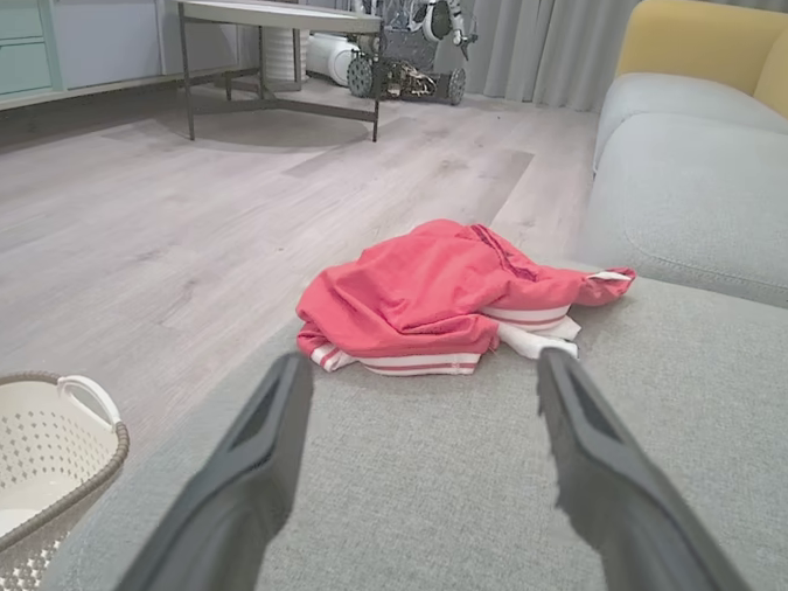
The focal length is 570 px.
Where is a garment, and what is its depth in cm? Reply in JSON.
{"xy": [444, 291], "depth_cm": 38.0}
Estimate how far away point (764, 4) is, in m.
3.172
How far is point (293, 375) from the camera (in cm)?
9.7
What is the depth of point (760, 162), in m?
1.068
